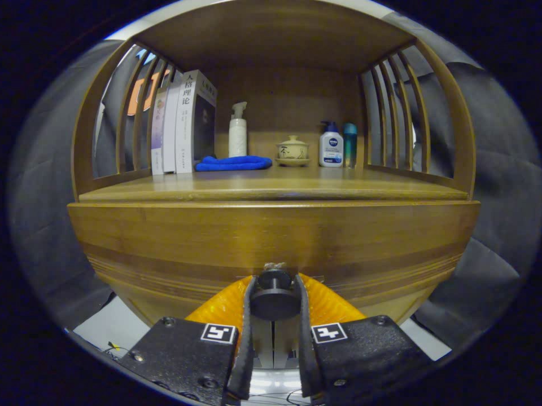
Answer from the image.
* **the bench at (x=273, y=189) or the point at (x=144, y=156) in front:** bench at (x=273, y=189)
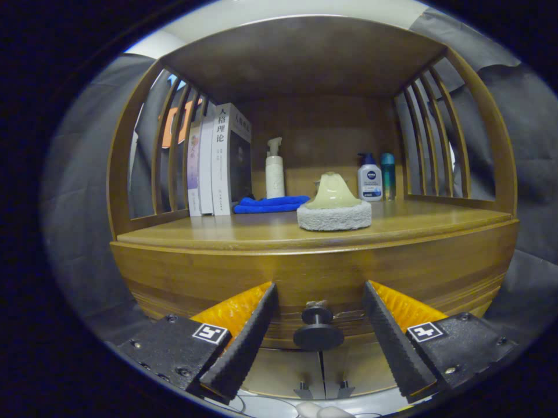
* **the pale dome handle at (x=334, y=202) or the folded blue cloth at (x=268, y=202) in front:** pale dome handle
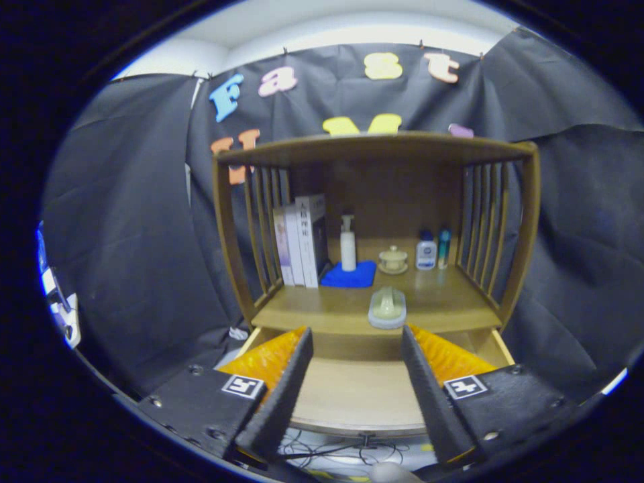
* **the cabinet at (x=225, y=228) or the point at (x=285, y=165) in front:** cabinet at (x=225, y=228)
